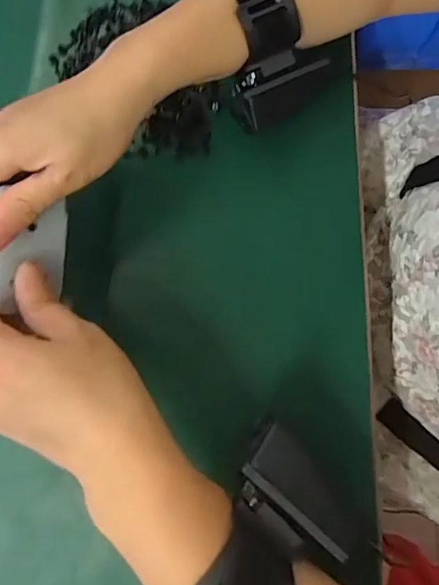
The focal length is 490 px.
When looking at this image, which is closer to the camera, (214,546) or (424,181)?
(214,546)

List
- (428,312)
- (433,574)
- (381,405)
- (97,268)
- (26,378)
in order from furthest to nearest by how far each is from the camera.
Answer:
(433,574)
(381,405)
(428,312)
(97,268)
(26,378)

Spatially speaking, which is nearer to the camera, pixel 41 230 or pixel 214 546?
pixel 214 546

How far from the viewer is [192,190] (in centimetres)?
35.4

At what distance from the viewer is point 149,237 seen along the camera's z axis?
0.349 metres

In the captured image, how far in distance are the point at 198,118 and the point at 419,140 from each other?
224 mm

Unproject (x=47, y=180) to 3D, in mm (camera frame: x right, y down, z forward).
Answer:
(-90, -60, 249)

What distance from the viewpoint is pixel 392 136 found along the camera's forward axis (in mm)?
465

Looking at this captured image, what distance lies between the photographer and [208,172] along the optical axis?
355 mm

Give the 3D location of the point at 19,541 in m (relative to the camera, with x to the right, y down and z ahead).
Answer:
(-0.117, 0.139, 0.327)

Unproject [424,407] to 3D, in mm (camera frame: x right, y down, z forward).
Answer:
(166, 87, 427)

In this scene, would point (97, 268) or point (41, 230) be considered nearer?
point (41, 230)

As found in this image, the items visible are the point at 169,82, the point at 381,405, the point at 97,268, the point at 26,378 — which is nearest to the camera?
the point at 26,378

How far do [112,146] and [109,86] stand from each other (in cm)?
3.2

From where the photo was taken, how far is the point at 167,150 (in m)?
0.347

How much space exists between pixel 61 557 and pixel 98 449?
0.126 metres

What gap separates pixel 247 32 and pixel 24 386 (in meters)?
0.219

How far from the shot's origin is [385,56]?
0.496 m

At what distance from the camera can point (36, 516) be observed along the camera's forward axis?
33.2cm

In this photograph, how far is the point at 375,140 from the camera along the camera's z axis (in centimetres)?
45.2

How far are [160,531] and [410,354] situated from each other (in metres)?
0.266

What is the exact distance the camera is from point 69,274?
13.05 inches

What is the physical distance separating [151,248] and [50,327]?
0.112 m
